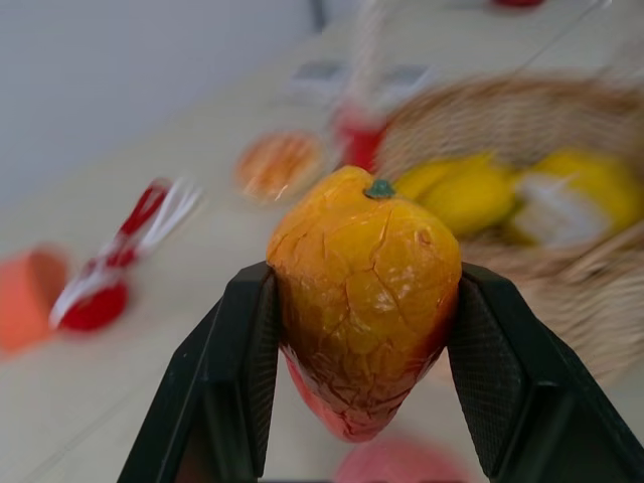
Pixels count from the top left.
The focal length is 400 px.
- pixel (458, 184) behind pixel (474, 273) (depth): 0.200 m
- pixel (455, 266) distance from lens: 0.083 m
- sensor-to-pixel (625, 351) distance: 0.187 m
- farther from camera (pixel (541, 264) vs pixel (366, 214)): Pixel (541, 264)
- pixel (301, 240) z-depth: 0.085 m
